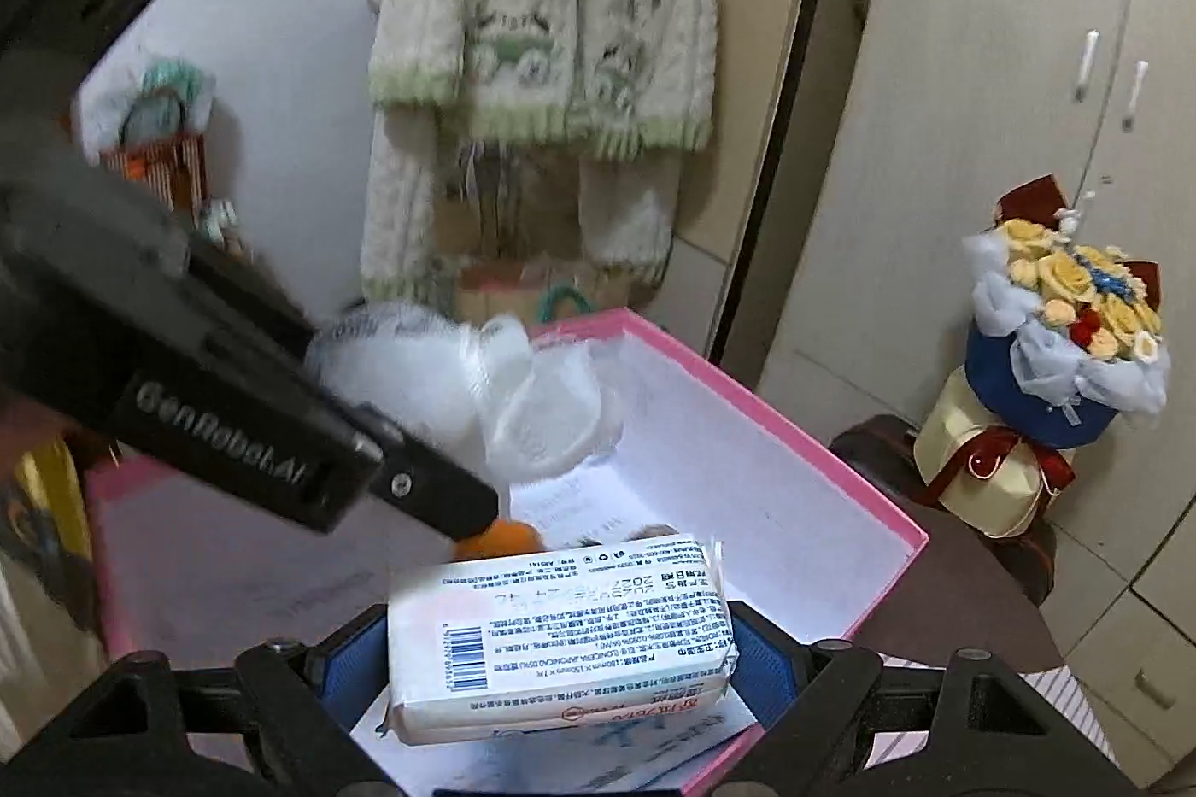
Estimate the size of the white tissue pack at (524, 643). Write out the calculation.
Physical size ≈ 6.8 cm
Endpoints: (389, 661), (729, 618)
Apparent size = √((729 − 389)² + (661 − 618)²) = 343 px
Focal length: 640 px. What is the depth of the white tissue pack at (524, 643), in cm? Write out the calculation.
Depth = focal length × physical size / apparent size = 640 × 6.8 / 343 = 12.7 cm
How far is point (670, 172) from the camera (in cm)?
106.3
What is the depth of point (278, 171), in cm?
123.9
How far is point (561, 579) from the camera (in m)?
0.131
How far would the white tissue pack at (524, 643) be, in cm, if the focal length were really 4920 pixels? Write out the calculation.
Depth = focal length × physical size / apparent size = 4920 × 6.8 / 343 = 97.5 cm
